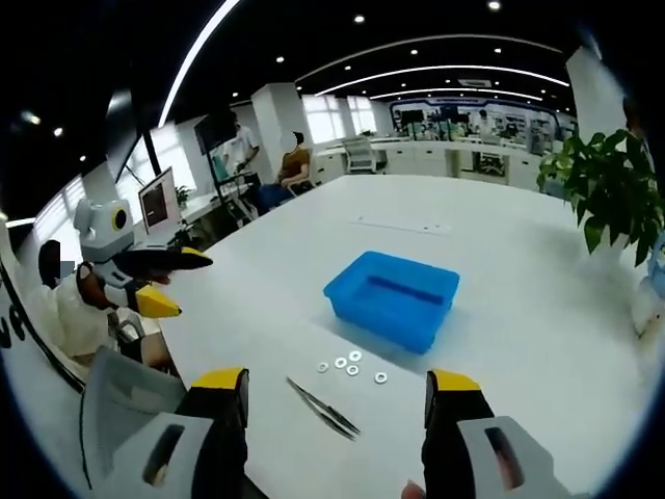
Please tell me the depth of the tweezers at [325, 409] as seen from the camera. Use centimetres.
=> 21.6cm.
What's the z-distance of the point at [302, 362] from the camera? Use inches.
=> 11.0in.
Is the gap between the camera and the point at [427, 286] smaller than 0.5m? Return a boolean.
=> True
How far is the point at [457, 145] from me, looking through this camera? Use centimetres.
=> 195.6cm.
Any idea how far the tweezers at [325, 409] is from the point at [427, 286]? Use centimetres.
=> 23.0cm.
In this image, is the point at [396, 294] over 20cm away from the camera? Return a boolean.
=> True
